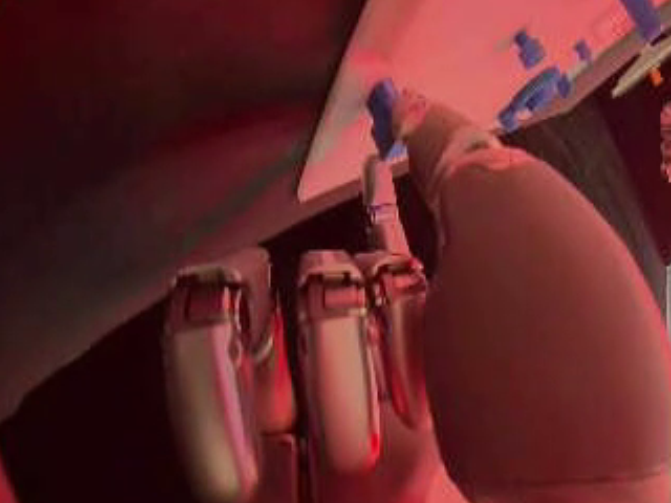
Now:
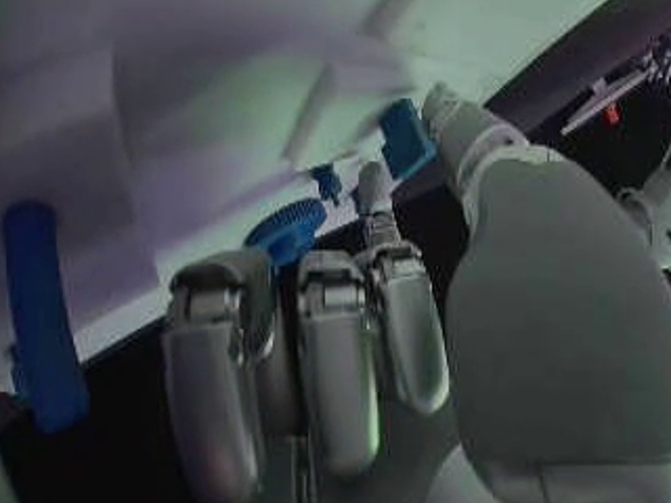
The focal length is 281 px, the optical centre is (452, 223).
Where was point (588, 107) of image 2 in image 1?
[635, 69]
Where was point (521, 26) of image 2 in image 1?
out of view
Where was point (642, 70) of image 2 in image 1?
out of view
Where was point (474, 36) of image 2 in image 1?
out of view
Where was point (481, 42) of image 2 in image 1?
out of view
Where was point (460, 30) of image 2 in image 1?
out of view
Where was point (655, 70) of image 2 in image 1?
out of view
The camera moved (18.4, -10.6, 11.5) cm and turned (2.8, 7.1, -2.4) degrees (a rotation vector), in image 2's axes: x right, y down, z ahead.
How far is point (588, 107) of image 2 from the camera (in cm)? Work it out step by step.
In image 1: (635, 69)
Lens distortion: too large to triangulate
Depth: about 131.3 cm
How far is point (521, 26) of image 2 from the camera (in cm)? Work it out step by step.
In image 1: out of view, so can't triangulate
Depth: about 13.3 cm
